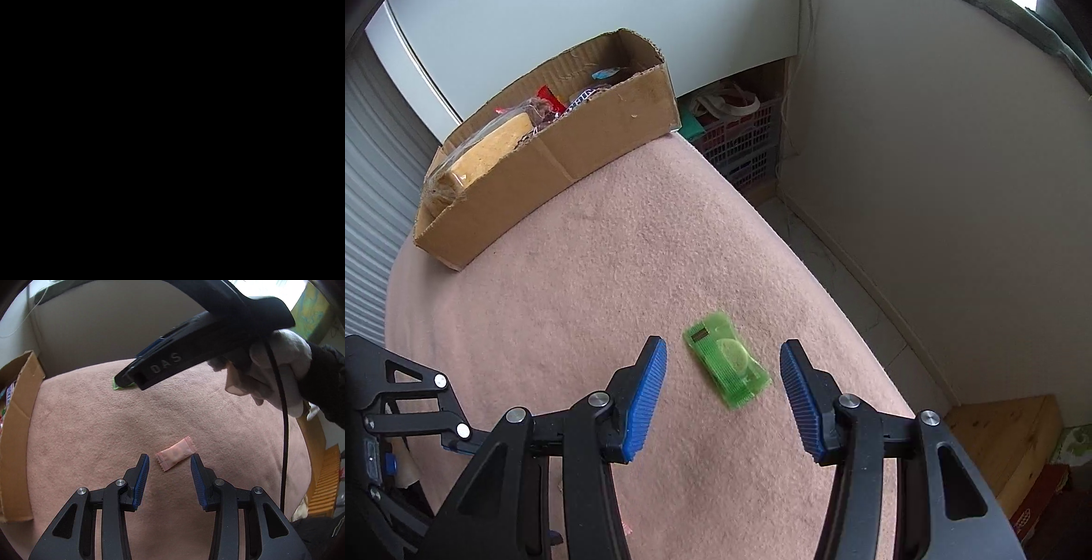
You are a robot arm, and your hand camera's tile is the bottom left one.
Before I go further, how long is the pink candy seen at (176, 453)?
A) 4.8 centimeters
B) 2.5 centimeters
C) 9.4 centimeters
A
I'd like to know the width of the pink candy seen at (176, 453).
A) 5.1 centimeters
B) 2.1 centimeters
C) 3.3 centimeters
B
